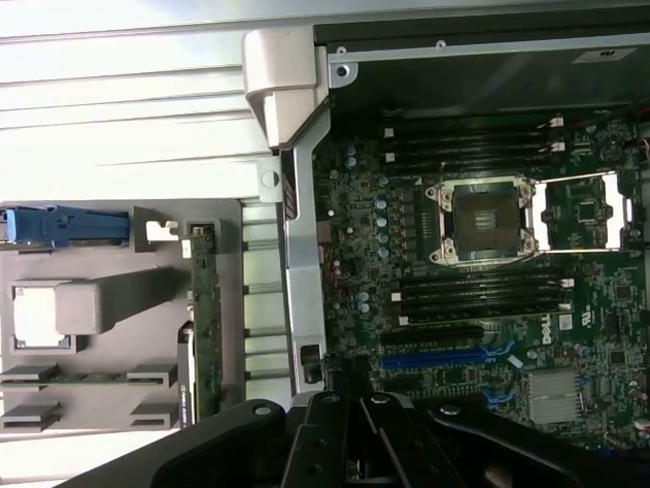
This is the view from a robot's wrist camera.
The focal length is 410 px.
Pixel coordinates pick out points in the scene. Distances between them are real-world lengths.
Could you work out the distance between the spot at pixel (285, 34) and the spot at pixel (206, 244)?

Estimated: 16.9 cm.

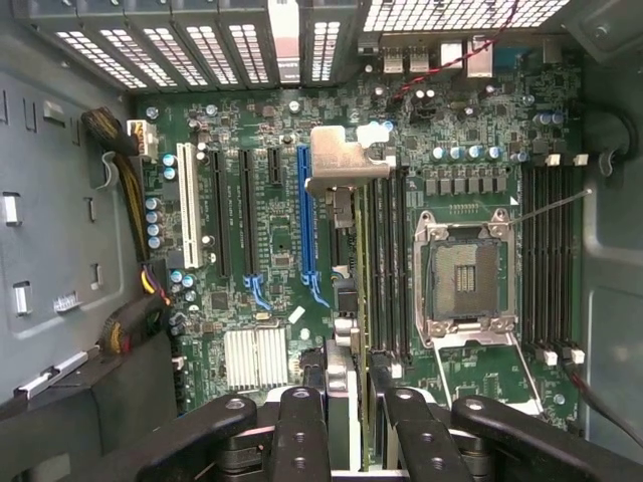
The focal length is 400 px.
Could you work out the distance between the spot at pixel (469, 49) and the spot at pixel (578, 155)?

Estimated: 10.6 cm.

